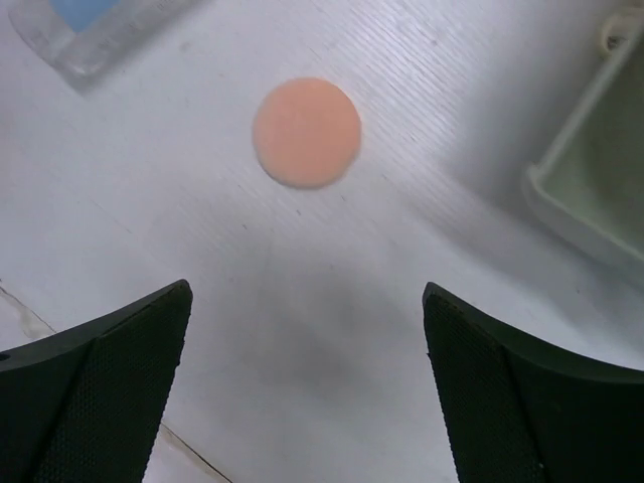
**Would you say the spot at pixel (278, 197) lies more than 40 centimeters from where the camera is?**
No.

